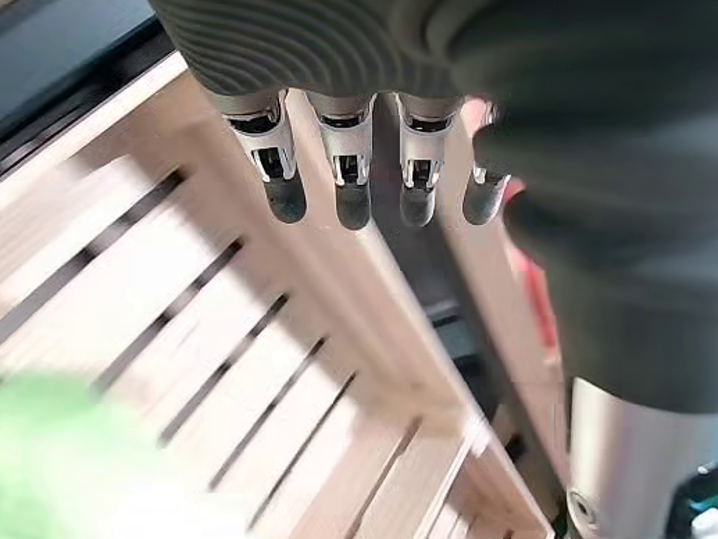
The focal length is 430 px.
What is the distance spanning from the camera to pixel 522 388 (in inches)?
22.11

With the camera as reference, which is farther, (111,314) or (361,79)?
(111,314)

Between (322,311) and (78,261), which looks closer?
(78,261)

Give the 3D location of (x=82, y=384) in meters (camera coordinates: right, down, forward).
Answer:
(-0.215, 0.091, 0.348)

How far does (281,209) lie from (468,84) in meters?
0.118

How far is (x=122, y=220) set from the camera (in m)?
0.376

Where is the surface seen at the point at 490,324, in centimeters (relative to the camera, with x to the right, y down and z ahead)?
(15.1, 6.3, 48.5)

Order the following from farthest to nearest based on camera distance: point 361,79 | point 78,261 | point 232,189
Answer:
point 232,189 > point 78,261 > point 361,79

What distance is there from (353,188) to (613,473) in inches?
5.13

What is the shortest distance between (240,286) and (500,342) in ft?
0.984

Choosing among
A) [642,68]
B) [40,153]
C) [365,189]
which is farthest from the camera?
[40,153]

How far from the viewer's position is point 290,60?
86 millimetres

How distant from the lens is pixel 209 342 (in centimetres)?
43.1

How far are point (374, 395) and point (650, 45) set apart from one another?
22.30 inches

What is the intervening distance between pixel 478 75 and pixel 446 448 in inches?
19.54

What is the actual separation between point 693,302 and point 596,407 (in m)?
0.030

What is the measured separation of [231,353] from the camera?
1.468 feet

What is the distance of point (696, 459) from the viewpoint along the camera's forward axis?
0.245 feet

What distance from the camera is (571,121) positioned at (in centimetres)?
5.7

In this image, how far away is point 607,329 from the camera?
0.073 m

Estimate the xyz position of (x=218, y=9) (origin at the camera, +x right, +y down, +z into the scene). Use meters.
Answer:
(-0.022, -0.041, 0.077)

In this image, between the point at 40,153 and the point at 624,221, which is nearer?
the point at 624,221

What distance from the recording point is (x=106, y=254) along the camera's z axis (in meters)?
0.369
